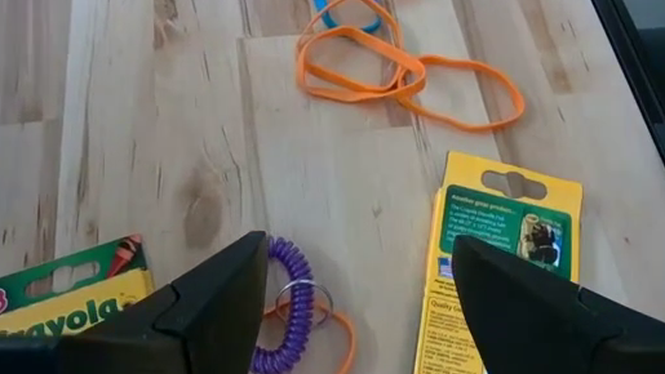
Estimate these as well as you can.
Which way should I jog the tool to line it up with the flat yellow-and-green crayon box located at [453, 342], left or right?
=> In the photo, the flat yellow-and-green crayon box located at [453, 342] is found to the right of the gripper.
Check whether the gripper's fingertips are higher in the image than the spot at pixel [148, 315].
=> Yes.
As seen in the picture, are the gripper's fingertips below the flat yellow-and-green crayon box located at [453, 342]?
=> No.
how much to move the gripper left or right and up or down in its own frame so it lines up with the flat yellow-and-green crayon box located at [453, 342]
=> The sideways and vertical offset from the gripper's axis to the flat yellow-and-green crayon box located at [453, 342] is 4.5 cm to the right and 6.7 cm down.
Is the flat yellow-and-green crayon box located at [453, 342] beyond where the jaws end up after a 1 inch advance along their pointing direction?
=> yes
